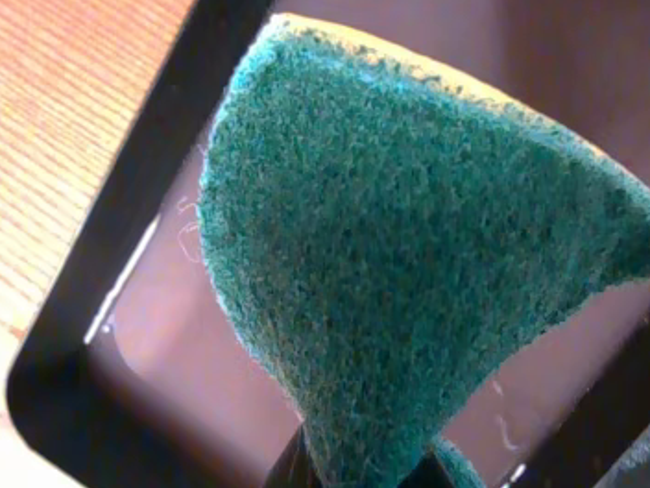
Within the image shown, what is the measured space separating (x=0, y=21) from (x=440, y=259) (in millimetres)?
249

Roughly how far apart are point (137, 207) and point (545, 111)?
15.3cm

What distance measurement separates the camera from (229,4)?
19.8 cm

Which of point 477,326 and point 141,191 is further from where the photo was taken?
point 141,191

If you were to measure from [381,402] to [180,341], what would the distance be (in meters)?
0.196

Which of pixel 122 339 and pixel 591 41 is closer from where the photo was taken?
pixel 591 41

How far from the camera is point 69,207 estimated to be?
0.257m

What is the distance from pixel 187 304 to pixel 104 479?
0.241 ft

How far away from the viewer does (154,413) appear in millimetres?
263

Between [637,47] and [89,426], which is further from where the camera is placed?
[89,426]

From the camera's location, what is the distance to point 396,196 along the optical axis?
2.61 inches

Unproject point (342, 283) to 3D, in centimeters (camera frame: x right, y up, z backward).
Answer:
(0.2, -0.5, -6.9)

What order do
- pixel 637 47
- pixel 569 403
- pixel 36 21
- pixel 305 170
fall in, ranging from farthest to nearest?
pixel 36 21 > pixel 569 403 > pixel 637 47 > pixel 305 170

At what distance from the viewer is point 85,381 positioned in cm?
26.1

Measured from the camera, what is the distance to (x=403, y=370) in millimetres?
70

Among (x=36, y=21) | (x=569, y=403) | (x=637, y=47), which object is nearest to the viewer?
(x=637, y=47)

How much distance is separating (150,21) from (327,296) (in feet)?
0.653

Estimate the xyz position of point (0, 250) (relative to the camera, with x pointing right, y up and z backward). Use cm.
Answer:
(-14.1, -0.3, -26.9)

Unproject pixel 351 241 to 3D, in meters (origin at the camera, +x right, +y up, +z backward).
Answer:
(0.003, 0.000, -0.068)

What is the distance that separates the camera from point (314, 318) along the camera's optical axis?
0.233 feet

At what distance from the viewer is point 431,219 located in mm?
66

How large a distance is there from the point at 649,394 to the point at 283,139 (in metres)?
0.173

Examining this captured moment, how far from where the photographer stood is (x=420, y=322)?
2.72 inches
